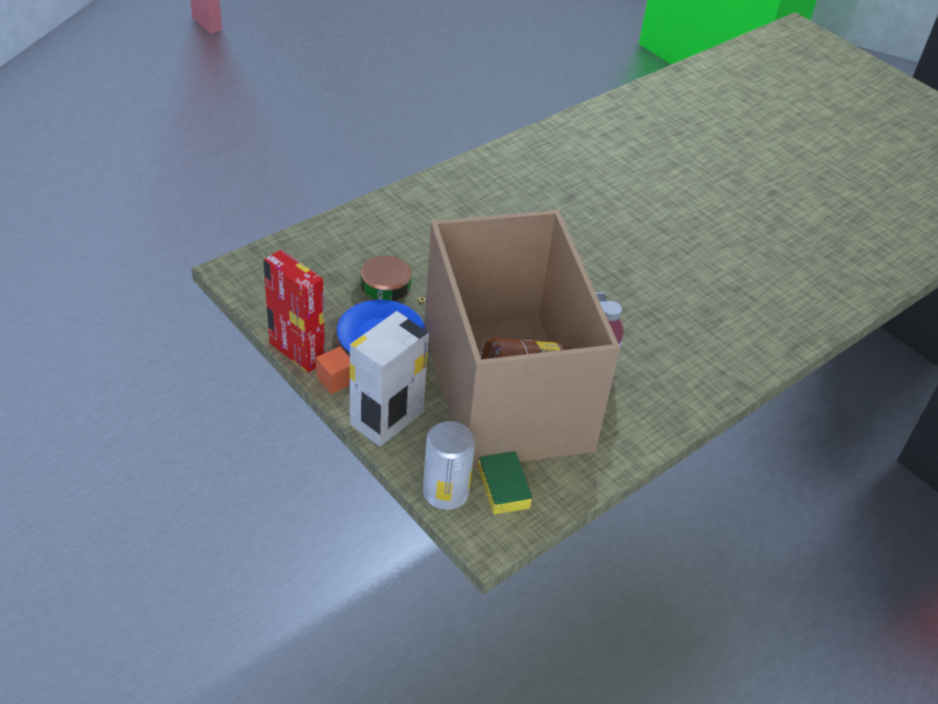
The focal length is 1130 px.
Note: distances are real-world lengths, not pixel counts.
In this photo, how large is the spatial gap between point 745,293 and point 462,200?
538mm

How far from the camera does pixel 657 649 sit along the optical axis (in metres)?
2.515

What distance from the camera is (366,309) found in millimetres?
1843

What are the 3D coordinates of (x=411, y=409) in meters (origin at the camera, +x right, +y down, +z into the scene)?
(-0.085, 0.085, 1.675)

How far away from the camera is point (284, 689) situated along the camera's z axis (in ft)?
7.818

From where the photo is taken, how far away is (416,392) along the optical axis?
1658 millimetres

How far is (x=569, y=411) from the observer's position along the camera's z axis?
159.9 cm

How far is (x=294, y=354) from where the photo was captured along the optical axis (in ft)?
5.740

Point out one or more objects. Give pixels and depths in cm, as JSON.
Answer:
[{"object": "can", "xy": [386, 278], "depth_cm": 186.5}, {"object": "sponge", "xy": [505, 482], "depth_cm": 159.3}]

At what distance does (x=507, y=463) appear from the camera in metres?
1.618

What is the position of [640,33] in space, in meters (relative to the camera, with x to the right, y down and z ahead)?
(0.657, -1.217, 4.317)

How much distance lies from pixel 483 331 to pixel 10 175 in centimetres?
227.5

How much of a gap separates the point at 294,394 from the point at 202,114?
1.328 m

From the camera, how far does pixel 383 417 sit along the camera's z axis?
63.65 inches

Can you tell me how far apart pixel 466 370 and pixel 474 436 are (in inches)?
4.05

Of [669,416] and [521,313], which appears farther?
[521,313]

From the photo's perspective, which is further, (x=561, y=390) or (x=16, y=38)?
(x=16, y=38)

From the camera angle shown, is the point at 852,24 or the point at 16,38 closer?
the point at 16,38
